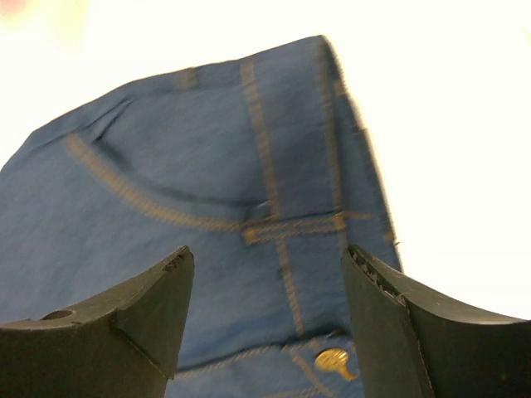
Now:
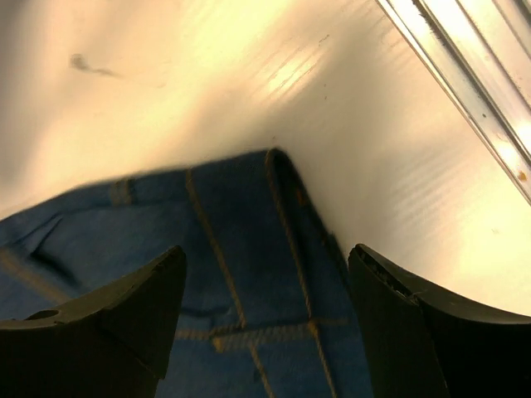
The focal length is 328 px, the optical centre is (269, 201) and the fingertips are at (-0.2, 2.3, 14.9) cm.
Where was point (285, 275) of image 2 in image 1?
[321, 164]
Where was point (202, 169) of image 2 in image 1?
[256, 56]
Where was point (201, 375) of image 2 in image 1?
[229, 268]
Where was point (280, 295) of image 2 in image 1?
[313, 186]
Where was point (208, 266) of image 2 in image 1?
[250, 157]
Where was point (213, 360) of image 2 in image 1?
[242, 253]
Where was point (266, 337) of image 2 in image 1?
[295, 230]
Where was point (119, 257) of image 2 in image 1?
[173, 143]
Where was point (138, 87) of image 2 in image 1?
out of view
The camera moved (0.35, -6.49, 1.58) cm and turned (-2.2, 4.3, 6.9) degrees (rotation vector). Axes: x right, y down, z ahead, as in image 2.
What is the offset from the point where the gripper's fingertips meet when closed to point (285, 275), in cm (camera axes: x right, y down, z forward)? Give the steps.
Match in image 1: (321, 164)
Lens distortion: small
Without the rotation = (321, 164) rotated by (2.2, -4.3, -6.9) degrees = (291, 147)
Parallax in y = 147 − 275 = -128 px
Pixels from centre = 147 − 201 = -54 px
Depth = (focal length × move down − pixels from centre × move ahead) ÷ parallax = (328 × (-6.49) − (-54) × 1.58) ÷ (-128) = (-2128.72 − (-85.32)) ÷ (-128) = -2043.4 ÷ (-128) = 16.0 cm
Right of the camera = (x − centre x) × depth ÷ focal length = (285 − 269) × 16.0 ÷ 328 = 0.8 cm
Down from the camera = (y − centre y) × depth ÷ focal length = (275 − 201) × 16.0 ÷ 328 = 3.6 cm
From the fingertips = (right, down, depth) − fingertips = (0.8, 3.6, 16.0) − (-0.2, 2.3, 14.9) = (1.0, 1.3, 1.1) cm
Is that point where the fingertips would close? maybe
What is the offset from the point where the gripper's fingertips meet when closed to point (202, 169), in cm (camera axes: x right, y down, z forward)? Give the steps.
Match in image 1: (256, 56)
Lens distortion: small
Without the rotation = (256, 56) rotated by (2.2, -4.3, -6.9) degrees = (212, 44)
Parallax in y = 44 − 169 = -125 px
Pixels from centre = 44 − 201 = -157 px
Depth = (focal length × move down − pixels from centre × move ahead) ÷ parallax = (328 × (-6.49) − (-157) × 1.58) ÷ (-125) = (-2128.72 − (-248.06)) ÷ (-125) = -1880.66 ÷ (-125) = 15.0 cm
Right of the camera = (x − centre x) × depth ÷ focal length = (202 − 269) × 15.0 ÷ 328 = -3.1 cm
Down from the camera = (y − centre y) × depth ÷ focal length = (169 − 201) × 15.0 ÷ 328 = -1.5 cm
From the fingertips = (right, down, depth) − fingertips = (-3.1, -1.5, 15.0) − (-0.2, 2.3, 14.9) = (-2.9, -3.8, 0.1) cm
Is that point where the fingertips would close? no
